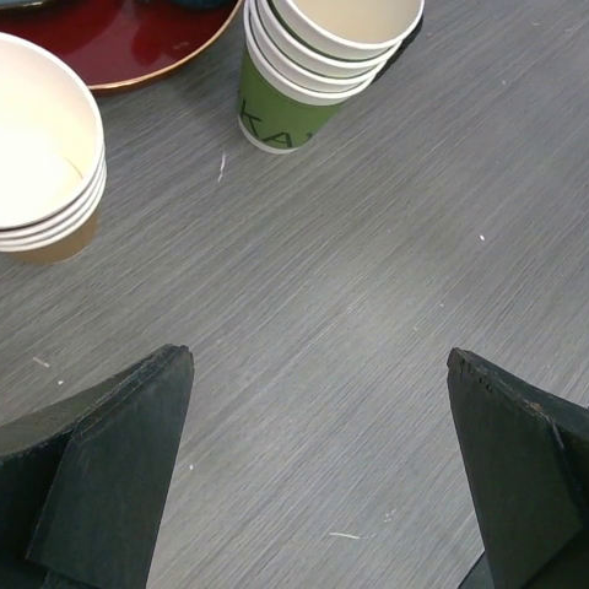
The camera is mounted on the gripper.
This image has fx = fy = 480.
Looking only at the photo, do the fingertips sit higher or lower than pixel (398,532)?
higher
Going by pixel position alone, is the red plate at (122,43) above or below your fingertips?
above
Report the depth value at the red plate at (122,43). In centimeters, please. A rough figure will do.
36 cm
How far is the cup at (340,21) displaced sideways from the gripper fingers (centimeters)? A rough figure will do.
right: 1 cm
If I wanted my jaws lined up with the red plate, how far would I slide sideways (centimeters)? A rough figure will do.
left: 15 cm
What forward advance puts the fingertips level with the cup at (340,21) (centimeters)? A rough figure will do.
20 cm
